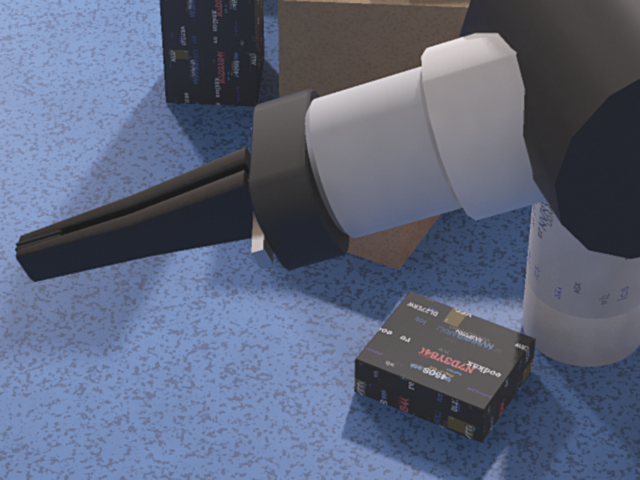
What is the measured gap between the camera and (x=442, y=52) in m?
0.785

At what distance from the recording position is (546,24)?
758 mm

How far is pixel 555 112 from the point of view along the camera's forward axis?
29.01 inches

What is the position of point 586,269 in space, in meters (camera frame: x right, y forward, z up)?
(0.156, 1.139, -0.017)

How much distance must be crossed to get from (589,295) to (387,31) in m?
0.247

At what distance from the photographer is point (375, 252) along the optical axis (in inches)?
49.47

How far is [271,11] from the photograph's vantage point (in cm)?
148.2

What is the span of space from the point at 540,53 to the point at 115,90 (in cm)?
69.2

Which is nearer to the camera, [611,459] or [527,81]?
[527,81]

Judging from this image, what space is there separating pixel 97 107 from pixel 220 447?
0.346m

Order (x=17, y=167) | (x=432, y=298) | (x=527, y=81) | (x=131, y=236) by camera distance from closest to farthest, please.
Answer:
(x=527, y=81)
(x=131, y=236)
(x=432, y=298)
(x=17, y=167)

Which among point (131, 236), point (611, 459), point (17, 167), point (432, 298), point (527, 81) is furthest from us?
point (17, 167)

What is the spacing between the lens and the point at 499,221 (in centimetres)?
129.4

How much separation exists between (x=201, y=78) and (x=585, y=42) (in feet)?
2.177

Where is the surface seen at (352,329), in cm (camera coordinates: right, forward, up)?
(2.0, 121.4, -5.6)

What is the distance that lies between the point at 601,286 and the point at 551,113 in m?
0.421

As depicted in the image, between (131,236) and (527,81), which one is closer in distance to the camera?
(527,81)

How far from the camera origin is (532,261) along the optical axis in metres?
1.171

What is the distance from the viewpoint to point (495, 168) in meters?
0.770

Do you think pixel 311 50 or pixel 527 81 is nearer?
pixel 527 81

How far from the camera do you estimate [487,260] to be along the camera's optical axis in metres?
1.264

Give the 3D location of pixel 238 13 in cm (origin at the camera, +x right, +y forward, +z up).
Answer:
(-5.6, 133.9, 15.6)

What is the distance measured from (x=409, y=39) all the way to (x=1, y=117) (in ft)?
0.991
